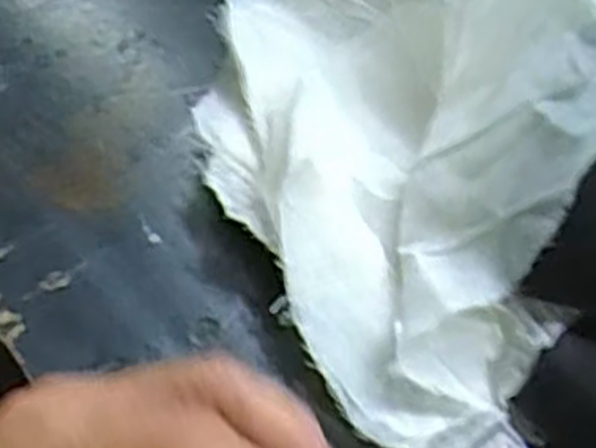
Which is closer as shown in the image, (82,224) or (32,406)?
(32,406)

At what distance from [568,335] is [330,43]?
0.169m

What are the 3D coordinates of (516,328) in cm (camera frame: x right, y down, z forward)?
(7.8, 3.7, 36.0)

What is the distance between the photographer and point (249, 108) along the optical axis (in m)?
0.419

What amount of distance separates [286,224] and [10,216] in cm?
12.4

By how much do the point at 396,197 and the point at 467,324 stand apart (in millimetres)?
62

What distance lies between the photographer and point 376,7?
44.5 centimetres

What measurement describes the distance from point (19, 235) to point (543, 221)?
215mm

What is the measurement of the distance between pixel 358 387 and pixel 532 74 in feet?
0.429

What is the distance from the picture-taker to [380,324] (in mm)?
378

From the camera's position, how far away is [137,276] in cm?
41.3

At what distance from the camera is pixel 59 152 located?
44.7 centimetres

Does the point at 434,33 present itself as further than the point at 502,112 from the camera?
Yes

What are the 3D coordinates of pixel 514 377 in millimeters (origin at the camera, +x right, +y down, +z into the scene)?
(78, 55, 364)

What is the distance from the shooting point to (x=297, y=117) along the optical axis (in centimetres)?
39.7

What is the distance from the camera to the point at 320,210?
1.312 feet

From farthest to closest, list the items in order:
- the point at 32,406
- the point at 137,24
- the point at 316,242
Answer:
the point at 137,24 > the point at 316,242 > the point at 32,406

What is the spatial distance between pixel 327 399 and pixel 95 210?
0.439 feet

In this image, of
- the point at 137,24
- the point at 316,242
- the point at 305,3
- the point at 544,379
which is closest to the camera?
the point at 544,379

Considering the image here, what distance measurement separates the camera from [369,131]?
0.432 metres

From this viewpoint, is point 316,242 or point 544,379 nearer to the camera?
point 544,379

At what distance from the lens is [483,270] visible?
367 mm

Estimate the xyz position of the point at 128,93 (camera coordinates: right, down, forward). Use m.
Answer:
(-0.081, -0.062, 0.467)
